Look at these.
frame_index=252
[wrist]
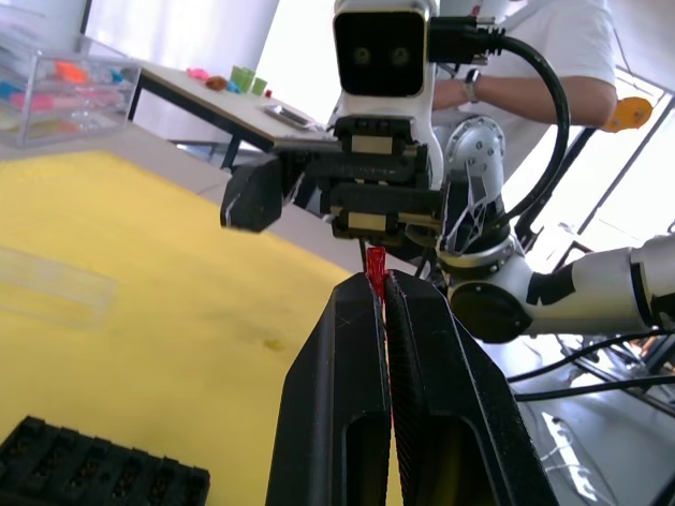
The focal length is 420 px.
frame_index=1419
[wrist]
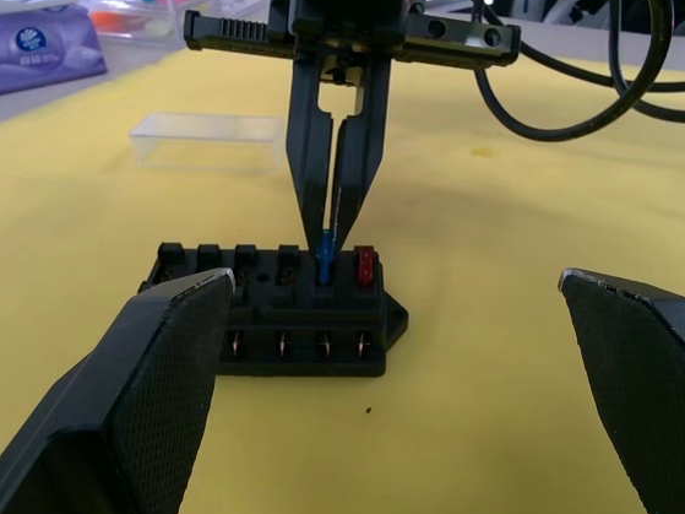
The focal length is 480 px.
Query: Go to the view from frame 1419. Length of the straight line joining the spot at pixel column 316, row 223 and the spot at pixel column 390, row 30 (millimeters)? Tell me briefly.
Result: 73mm or so.
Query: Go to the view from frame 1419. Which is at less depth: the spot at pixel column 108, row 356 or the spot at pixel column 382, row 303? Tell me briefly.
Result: Looks like the spot at pixel column 108, row 356.
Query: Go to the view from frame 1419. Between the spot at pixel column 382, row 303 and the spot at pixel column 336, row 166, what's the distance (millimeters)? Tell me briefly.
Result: About 54mm apart.
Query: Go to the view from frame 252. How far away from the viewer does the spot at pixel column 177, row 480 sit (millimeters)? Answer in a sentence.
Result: The camera is 196mm from the spot at pixel column 177, row 480.
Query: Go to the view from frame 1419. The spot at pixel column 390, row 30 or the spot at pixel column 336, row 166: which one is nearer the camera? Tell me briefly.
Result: The spot at pixel column 390, row 30.
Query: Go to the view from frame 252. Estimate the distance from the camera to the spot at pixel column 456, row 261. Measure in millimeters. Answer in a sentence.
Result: It's 349mm away.
